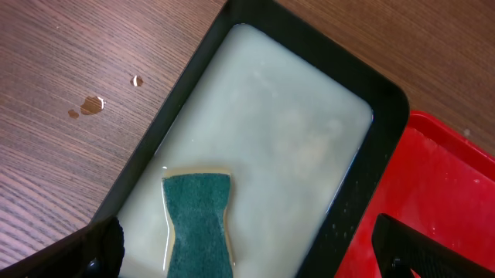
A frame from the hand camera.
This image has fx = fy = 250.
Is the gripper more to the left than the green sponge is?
No.
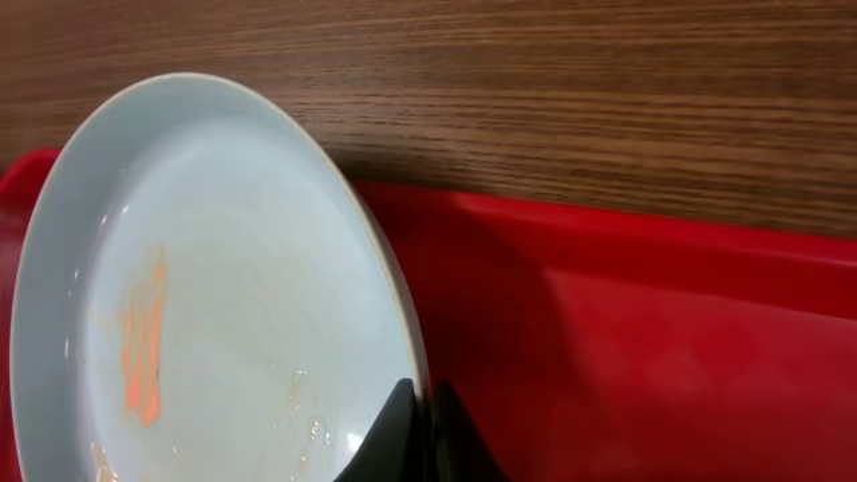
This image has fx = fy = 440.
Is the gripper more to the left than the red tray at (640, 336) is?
Yes.
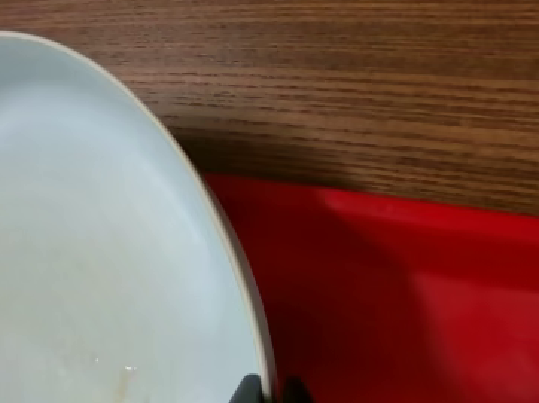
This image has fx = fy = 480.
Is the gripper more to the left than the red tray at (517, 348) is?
Yes.
